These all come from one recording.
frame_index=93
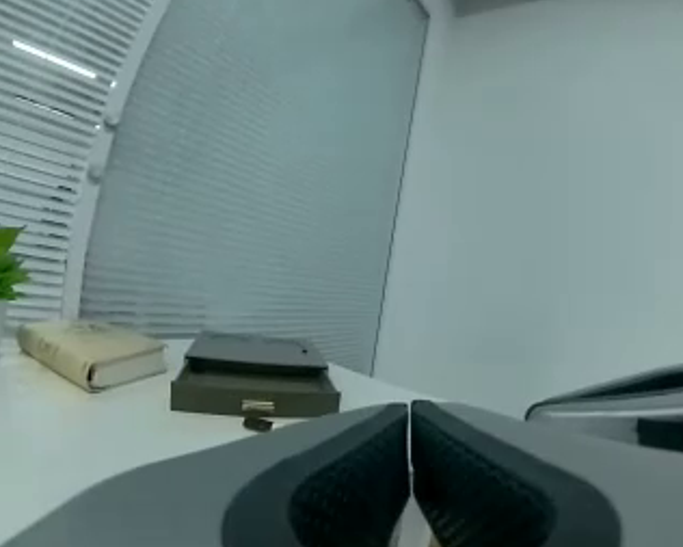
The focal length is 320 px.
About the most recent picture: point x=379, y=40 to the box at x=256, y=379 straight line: 129 centimetres
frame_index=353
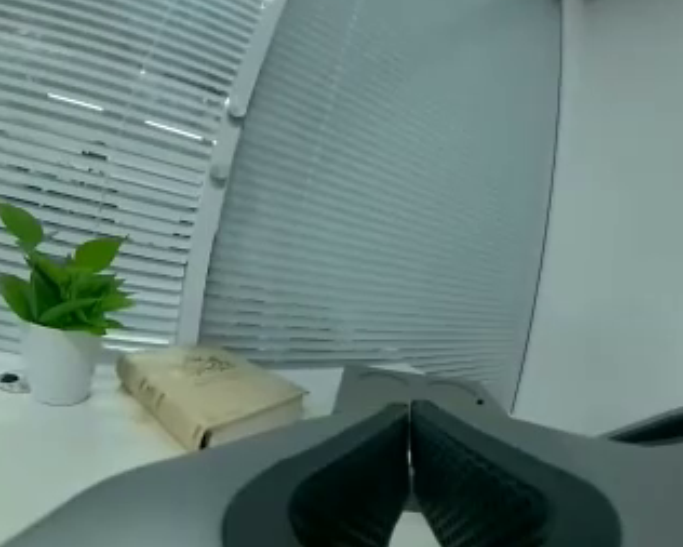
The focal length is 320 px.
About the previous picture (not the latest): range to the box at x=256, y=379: 56 centimetres
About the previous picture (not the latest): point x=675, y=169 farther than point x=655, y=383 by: 71 centimetres
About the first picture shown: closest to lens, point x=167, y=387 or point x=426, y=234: point x=167, y=387
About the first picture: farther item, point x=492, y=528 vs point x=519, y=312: point x=519, y=312
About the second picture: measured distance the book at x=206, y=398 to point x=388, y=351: 47 centimetres
